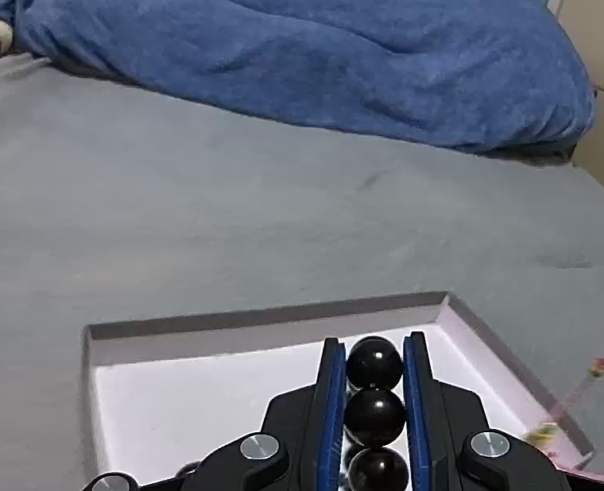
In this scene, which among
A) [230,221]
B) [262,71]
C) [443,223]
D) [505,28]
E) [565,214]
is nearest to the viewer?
[230,221]

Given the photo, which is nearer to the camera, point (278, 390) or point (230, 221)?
point (278, 390)

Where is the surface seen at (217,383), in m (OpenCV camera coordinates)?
(-0.058, 0.092, 0.317)

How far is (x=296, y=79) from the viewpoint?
0.908m

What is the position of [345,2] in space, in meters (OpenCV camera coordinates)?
(0.084, -0.550, 1.013)

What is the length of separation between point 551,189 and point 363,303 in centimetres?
67.0

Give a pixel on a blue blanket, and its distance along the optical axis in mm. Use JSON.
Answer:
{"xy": [298, 42], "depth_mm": 897}

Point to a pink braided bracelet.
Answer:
(584,392)

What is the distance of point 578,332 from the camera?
454mm

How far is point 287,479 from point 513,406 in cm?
31.6

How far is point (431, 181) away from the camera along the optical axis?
0.745 meters

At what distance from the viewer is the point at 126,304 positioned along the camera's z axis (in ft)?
1.196

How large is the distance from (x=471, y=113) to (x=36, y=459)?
3.173 feet

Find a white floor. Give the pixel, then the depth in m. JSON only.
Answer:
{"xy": [187, 392], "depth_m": 0.304}

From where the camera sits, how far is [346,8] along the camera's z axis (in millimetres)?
1007

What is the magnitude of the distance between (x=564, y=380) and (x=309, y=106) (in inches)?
27.66

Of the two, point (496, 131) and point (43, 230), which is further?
point (496, 131)

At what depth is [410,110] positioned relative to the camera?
0.956 meters

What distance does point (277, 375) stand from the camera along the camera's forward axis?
33.5cm

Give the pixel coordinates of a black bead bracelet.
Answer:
(375, 411)

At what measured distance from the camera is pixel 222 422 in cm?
29.1
